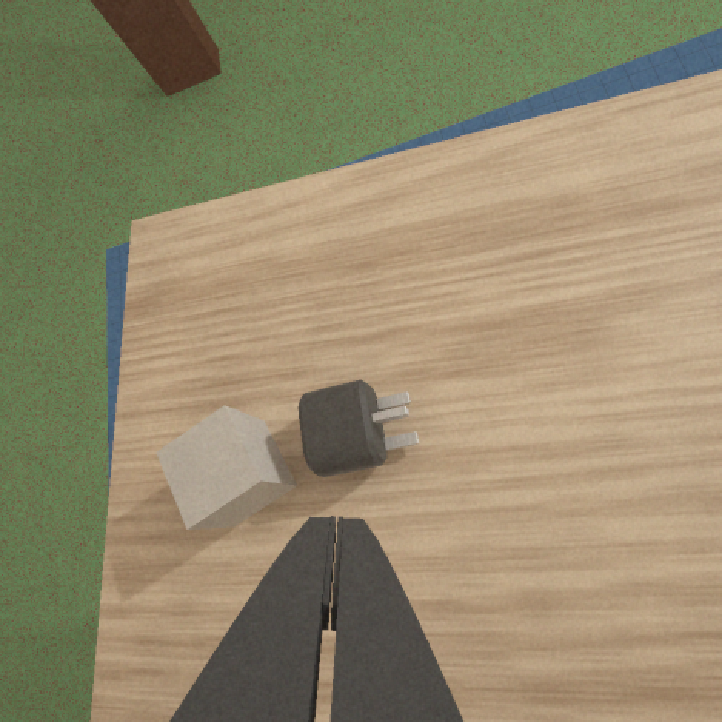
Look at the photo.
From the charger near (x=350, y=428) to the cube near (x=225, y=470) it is 6.5 cm.
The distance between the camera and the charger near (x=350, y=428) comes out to 23.3 cm.
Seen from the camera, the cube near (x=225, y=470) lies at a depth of 23.3 cm.
